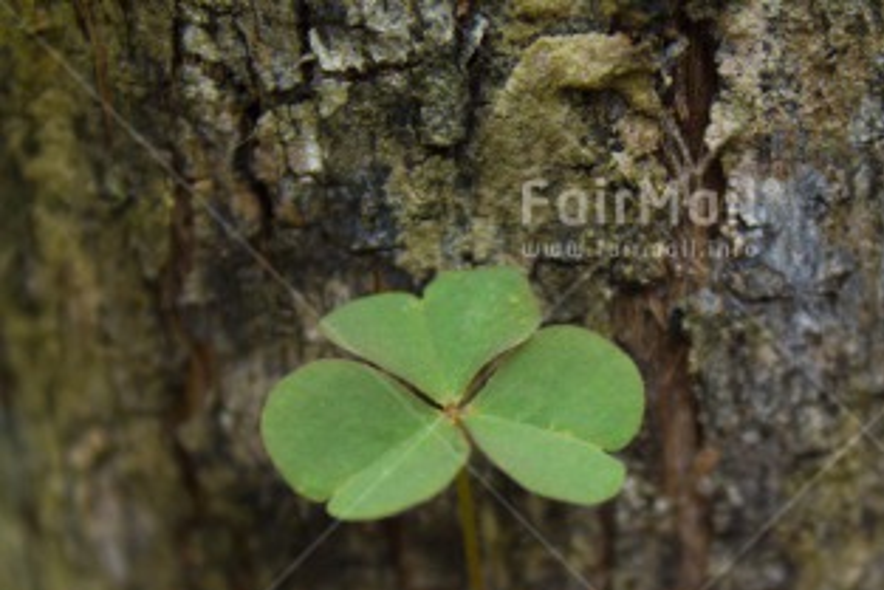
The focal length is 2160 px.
Prompt: In this picture, how far from the camera is the small plant sprout seen at 453,399? Reply in plain English.
Response: I'd say 20.1 centimetres.

